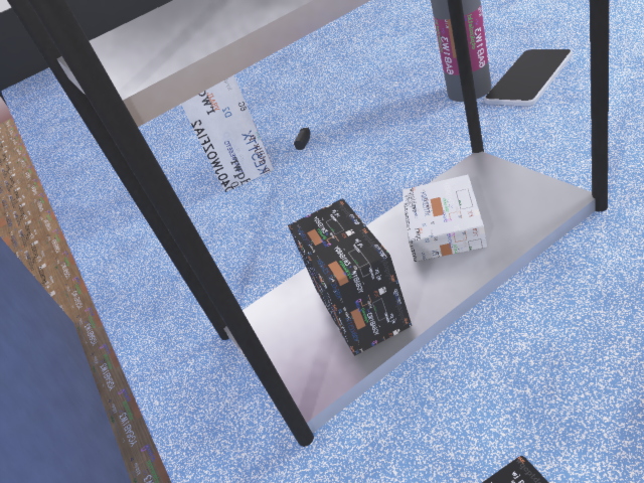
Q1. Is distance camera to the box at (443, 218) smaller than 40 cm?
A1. No

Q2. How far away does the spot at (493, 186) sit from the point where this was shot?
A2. 58.4 cm

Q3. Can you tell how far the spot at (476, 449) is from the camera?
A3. 39.2 cm

